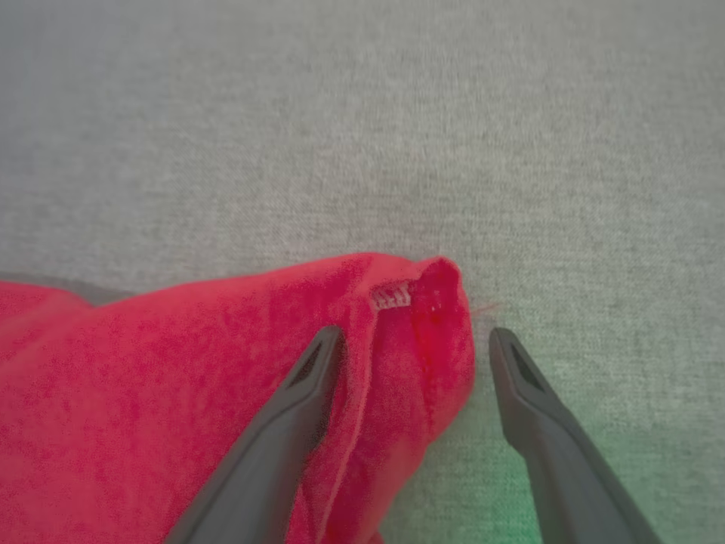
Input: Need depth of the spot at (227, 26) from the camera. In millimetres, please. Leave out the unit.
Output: 178
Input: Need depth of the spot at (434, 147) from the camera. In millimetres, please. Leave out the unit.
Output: 136
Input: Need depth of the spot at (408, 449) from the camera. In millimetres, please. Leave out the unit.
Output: 96
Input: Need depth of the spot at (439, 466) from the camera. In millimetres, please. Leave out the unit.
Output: 100
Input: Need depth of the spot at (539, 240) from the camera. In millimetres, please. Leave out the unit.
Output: 118
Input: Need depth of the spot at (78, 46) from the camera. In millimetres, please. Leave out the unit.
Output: 183
